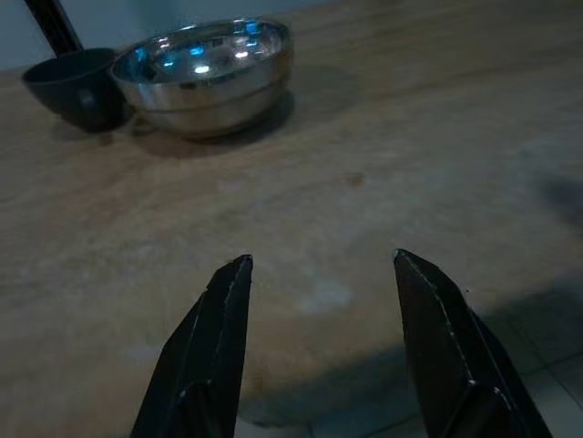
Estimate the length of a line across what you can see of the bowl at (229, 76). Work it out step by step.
True size ≈ 13.9 cm
Opposite edges: (125, 95), (290, 65)
Size in the image = √((290 - 125)² + (95 - 65)²) = 168 px
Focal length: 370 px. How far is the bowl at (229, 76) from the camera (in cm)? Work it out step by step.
Depth = focal length × true size / size in the image = 370 × 13.9 / 168 = 30.6 cm
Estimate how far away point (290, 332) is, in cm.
18.7
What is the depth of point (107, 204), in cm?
28.7
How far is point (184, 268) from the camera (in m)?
0.23
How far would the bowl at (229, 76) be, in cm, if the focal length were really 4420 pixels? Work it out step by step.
Depth = focal length × true size / size in the image = 4420 × 13.9 / 168 = 365.7 cm
